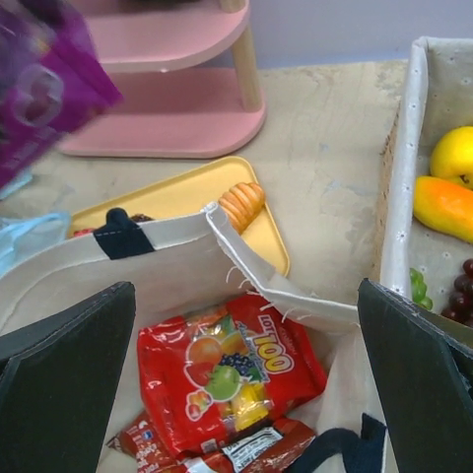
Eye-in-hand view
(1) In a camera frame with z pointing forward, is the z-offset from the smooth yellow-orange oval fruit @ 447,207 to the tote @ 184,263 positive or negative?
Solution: negative
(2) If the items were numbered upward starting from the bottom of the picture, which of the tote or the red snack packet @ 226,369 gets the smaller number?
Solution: the red snack packet
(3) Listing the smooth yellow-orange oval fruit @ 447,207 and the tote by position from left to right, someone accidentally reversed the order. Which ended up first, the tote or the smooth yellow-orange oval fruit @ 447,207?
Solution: the smooth yellow-orange oval fruit
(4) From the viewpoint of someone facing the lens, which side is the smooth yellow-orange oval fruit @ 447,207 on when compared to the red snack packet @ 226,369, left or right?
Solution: left
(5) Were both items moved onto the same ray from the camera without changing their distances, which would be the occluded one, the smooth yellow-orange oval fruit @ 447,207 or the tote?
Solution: the smooth yellow-orange oval fruit
